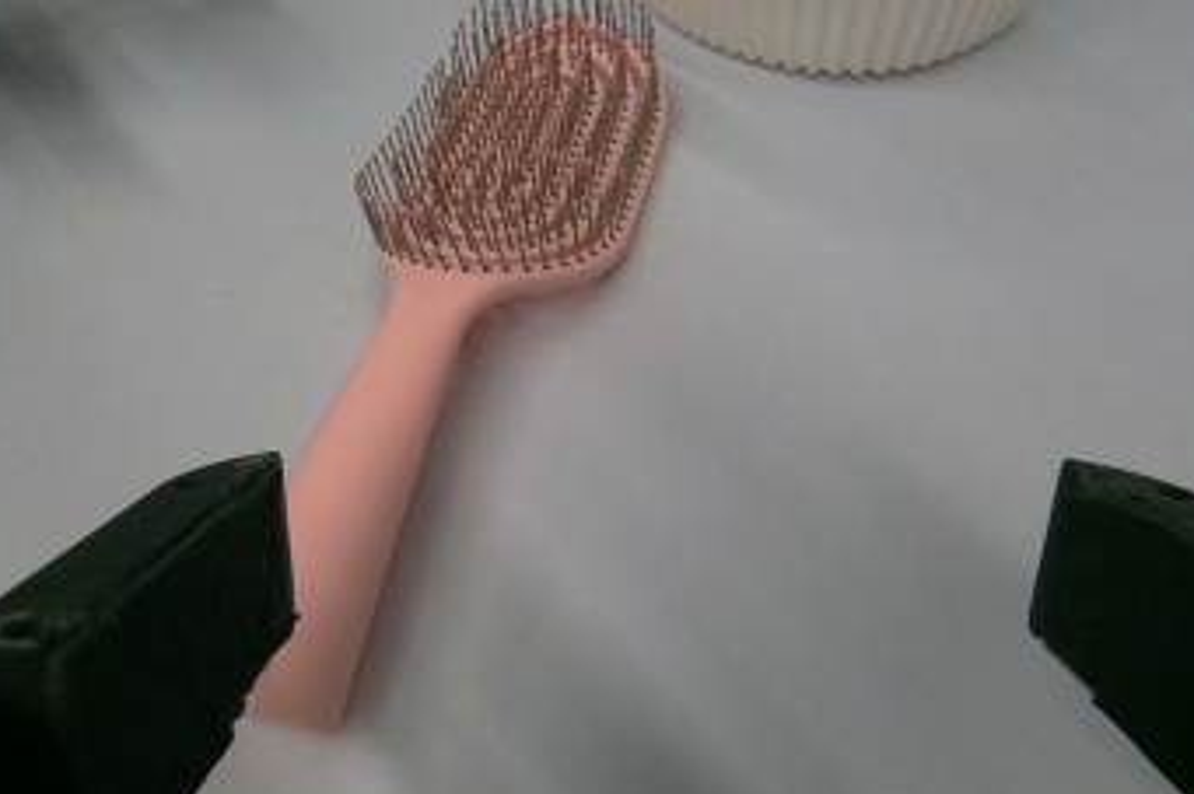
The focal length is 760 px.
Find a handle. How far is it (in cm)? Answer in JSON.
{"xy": [351, 480], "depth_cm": 14.9}
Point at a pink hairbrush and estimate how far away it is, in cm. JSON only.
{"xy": [505, 183], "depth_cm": 21.5}
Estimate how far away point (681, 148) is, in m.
0.236
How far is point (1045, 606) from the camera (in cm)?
8.8
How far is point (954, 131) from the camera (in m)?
0.228
